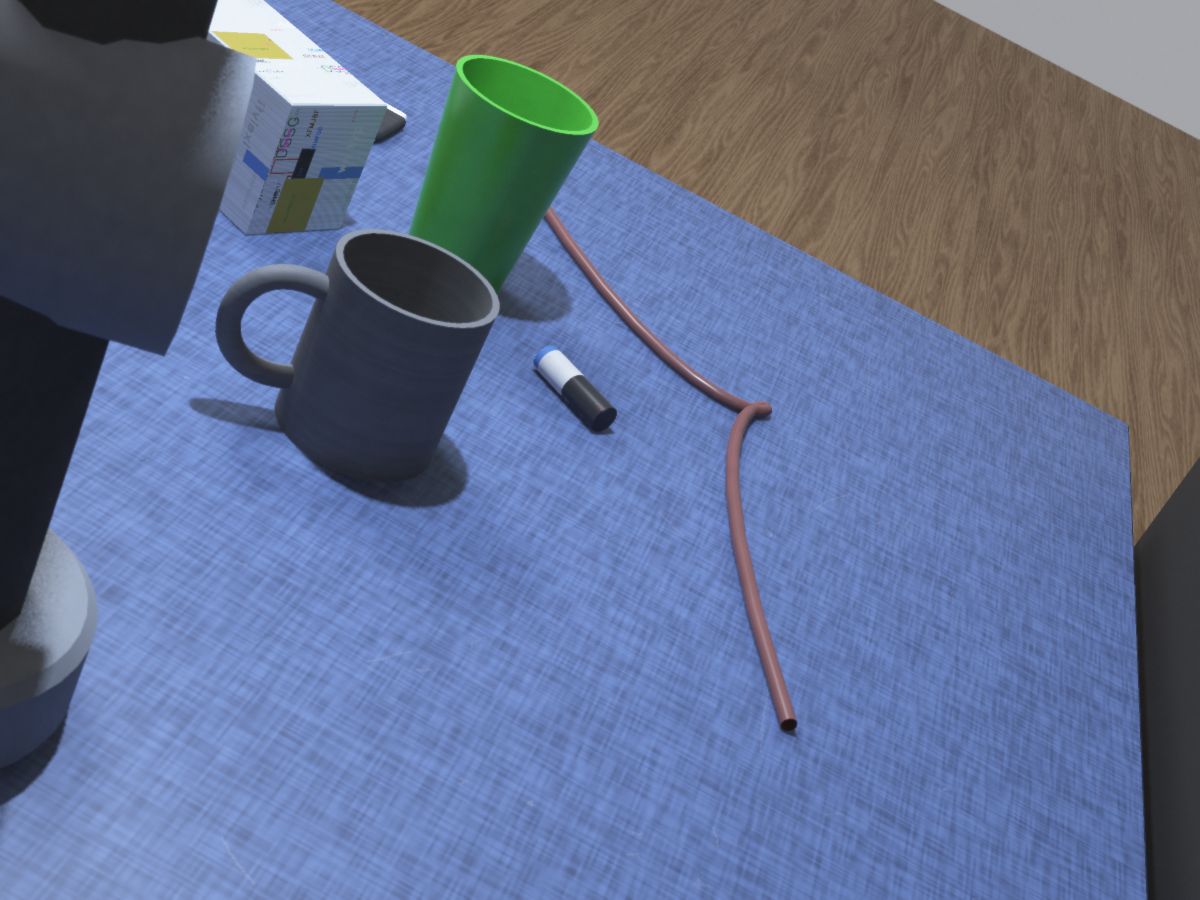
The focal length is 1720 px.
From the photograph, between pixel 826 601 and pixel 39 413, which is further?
pixel 826 601

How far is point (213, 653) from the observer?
1.884ft

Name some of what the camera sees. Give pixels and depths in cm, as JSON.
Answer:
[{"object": "mug", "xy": [370, 351], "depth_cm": 66.4}, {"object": "battery", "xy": [575, 388], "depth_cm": 80.8}]

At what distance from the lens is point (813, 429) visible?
0.907 m

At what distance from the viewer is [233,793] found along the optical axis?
1.730ft

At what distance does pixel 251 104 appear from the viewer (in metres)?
0.802

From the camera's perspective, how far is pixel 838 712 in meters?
0.701

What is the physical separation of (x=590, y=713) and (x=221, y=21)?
1.323 ft

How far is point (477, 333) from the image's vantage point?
674 mm

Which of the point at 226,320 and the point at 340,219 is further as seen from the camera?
the point at 340,219

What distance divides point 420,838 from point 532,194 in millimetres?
369

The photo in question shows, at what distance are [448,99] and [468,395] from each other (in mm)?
146

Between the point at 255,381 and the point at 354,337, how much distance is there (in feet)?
0.174

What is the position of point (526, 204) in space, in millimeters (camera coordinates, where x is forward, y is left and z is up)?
(823, 35, 118)

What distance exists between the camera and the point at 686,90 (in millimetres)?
3374

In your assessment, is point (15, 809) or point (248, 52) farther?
point (248, 52)

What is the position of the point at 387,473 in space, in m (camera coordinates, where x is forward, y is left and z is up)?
(0.697, 0.086, -0.010)

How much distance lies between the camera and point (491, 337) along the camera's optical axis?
83.9 centimetres
